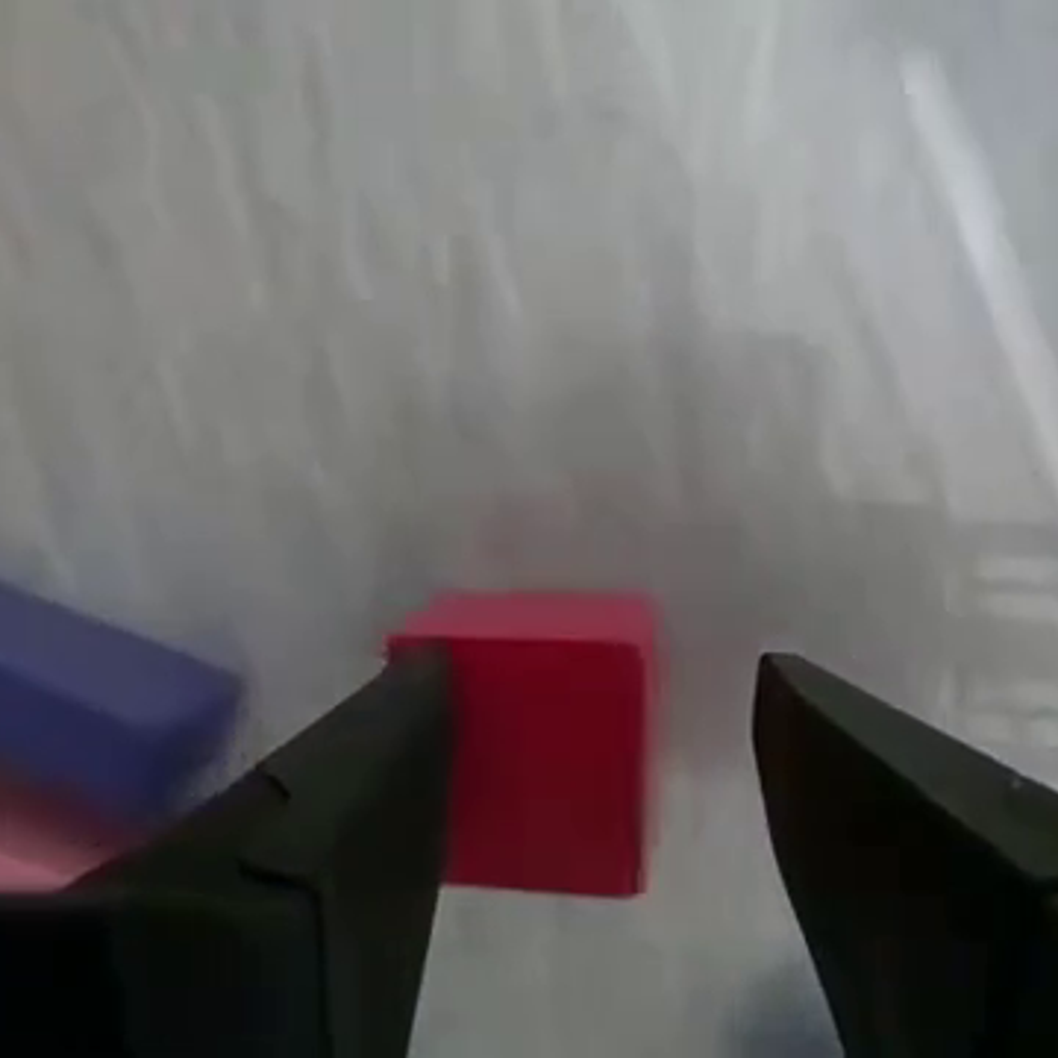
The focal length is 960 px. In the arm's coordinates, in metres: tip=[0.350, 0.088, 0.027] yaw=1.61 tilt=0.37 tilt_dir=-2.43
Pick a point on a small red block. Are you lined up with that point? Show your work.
Small red block: at (553, 650)
Spot straight below the gripper: (615, 690)
Error right in the picture ≈ -0.006 m
Error up in the picture ≈ 0.005 m
Picture right, in the arm's axes = (cos(yaw), sin(yaw)) = (cos(1.61), sin(1.61)) = (-0.039, 0.999)
Picture up, in the arm's axes = (-sin(yaw), cos(yaw)) = (-0.999, -0.039)
Move = error right × picture right + error up × picture up = -0.006 × (-0.039, 0.999) + 0.005 × (-0.999, -0.039) = (-0.005, -0.006) m
Goal = tip + move = (0.350, 0.088) + (-0.005, -0.006) = (0.345, 0.082) m
Length of the move = √((-0.005)² + (-0.006)²) = 0.008 m
Lined up (within 0.02 m)? 0.008 < 0.02, so yes
